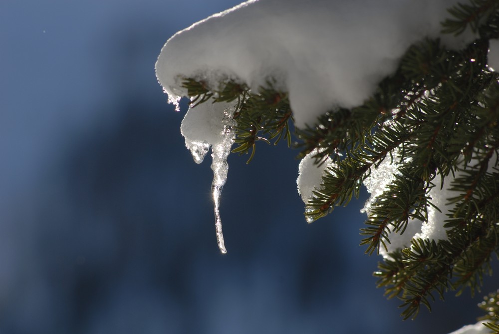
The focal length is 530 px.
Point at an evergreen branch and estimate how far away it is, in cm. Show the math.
Pixel: (395, 210)
Edge pixels: (365, 252), (420, 179)
Span in pixels = sqrt((420 - 365)**2 + (252 - 179)**2) = 91 px
Actual span ~ 6.0 cm
Depth = focal length * actual span / span in pixels = 530 * 6.0 / 91 = 34.9 cm
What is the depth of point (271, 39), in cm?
30.0
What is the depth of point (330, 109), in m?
0.294
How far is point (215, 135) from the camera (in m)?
0.355
